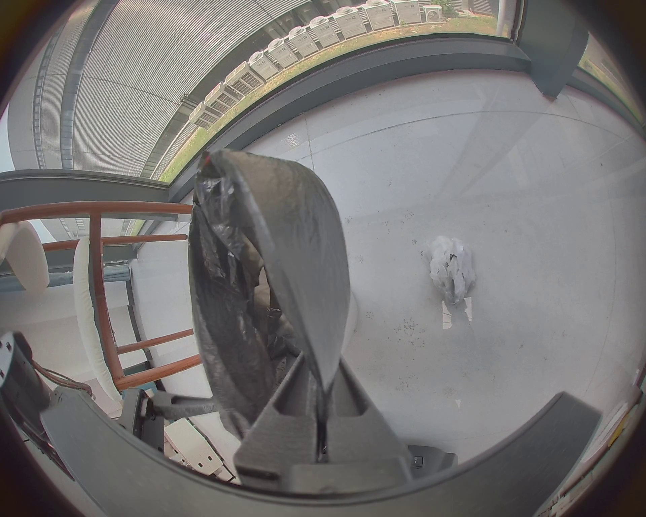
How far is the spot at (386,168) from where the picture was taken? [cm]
Approximately 30.5 cm.
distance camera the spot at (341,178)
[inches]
Approximately 13.6 in.
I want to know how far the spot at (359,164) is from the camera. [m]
Approximately 0.326 m.
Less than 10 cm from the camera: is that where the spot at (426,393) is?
No.
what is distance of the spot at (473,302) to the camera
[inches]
Approximately 9.7 in.
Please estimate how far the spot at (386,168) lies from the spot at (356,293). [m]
Approximately 0.253 m.
